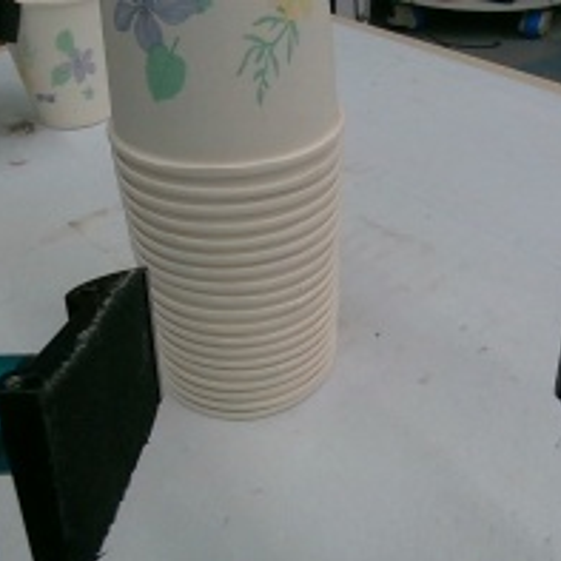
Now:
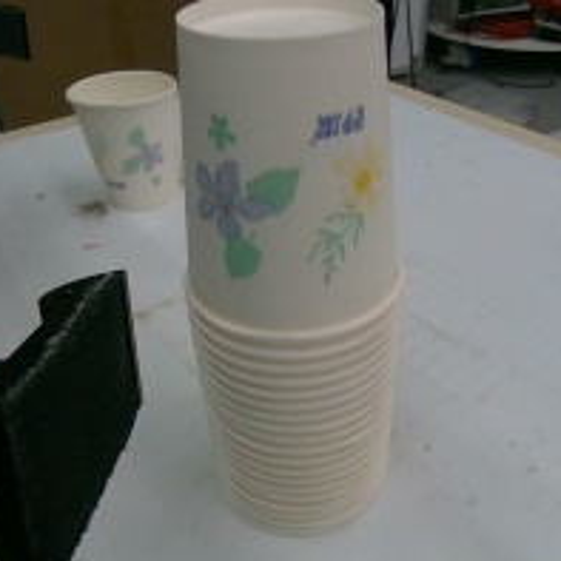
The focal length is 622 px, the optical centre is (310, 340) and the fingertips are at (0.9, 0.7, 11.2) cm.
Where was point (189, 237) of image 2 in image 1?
[108, 64]
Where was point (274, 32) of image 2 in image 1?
out of view
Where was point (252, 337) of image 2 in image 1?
[179, 172]
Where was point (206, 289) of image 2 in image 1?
[129, 122]
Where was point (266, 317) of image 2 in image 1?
[194, 146]
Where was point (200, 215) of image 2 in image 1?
[117, 26]
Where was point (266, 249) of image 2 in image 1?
[190, 58]
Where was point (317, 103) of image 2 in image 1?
out of view
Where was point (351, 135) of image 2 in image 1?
out of view
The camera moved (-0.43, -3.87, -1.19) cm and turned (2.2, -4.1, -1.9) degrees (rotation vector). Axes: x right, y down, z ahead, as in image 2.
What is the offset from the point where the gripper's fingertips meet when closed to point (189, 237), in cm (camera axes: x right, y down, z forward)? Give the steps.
Match in image 1: (108, 64)
Lens distortion: small
With the camera's turn undone = (108, 64) rotated by (-2.2, 4.1, 1.9) degrees = (167, 92)
Parallax in y = 92 - 237 = -145 px
Pixels from centre = 92 - 340 = -248 px
Depth = (focal length * move down - pixels from centre * move ahead) / parallax = (622 * (-3.87) - (-248) * (-1.19)) / (-145) = (-2407.14 - 295.12) / (-145) = -2702.26 / (-145) = 18.6 cm
Right of the camera = (x - centre x) * depth / focal length = (189 - 310) * 18.6 / 622 = -3.6 cm
Down from the camera = (y - centre y) * depth / focal length = (237 - 340) * 18.6 / 622 = -3.1 cm
From the fingertips = (right, down, depth) - fingertips = (-3.6, -3.1, 18.6) - (0.9, 0.7, 11.2) = (-4.5, -3.8, 7.4) cm
Between the fingers? no
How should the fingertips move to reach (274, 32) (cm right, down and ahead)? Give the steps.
Match in image 1: out of view, so can't triangulate
Estimated depth: about 14.1 cm
Right of the camera = (x - centre x) * depth / focal length = (274 - 310) * 14.1 / 622 = -0.8 cm
Down from the camera = (y - centre y) * depth / focal length = (32 - 340) * 14.1 / 622 = -7.0 cm
From the fingertips = (right, down, depth) - fingertips = (-0.8, -7.0, 14.1) - (0.9, 0.7, 11.2) = (-1.7, -7.7, 2.9) cm
Between the fingers? no
